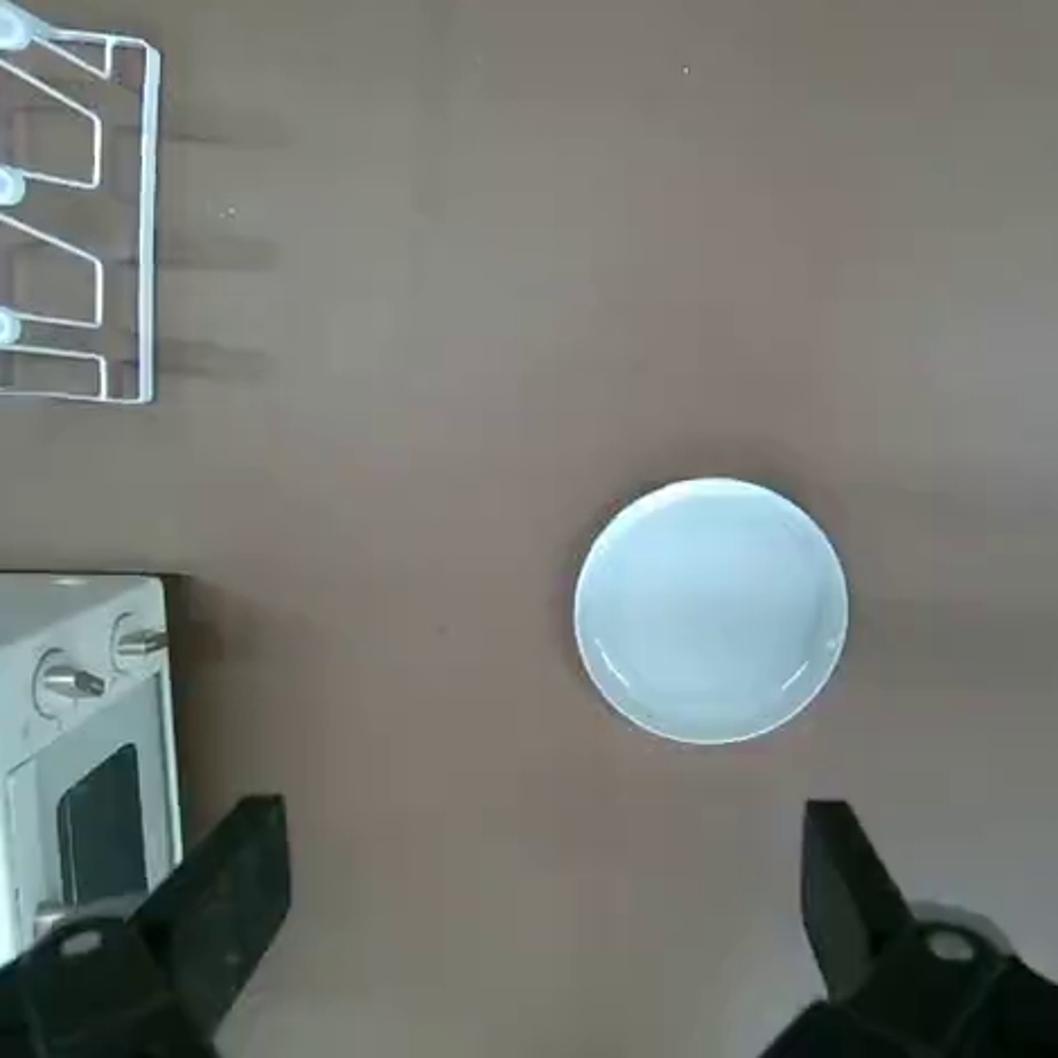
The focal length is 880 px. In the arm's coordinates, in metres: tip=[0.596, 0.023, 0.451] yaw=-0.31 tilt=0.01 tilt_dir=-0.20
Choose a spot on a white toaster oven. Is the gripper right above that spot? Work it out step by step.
White toaster oven: pixel (23, 765)
Where the gripper would land: (591, 520)
Gap right in the picture ≈ -0.284 m
Gap up in the picture ≈ -0.103 m
Picture right, in the arm's axes = (cos(yaw), sin(yaw)) = (cos(-0.31), sin(-0.31)) = (0.952, -0.305)
Picture up, in the arm's axes = (-sin(yaw), cos(yaw)) = (0.305, 0.952)
Move = gap right * picture right + gap up * picture up = -0.284 * (0.952, -0.305) + (-0.103) * (0.305, 0.952) = (-0.302, -0.011) m
Goal = tip + move = (0.596, 0.023) + (-0.302, -0.011) = (0.294, 0.012) m
Length of the move = sqrt((-0.302)^2 + (-0.011)^2) = 0.302 m
Lined up (within 0.02 m)? 0.302 >= 0.02, so no
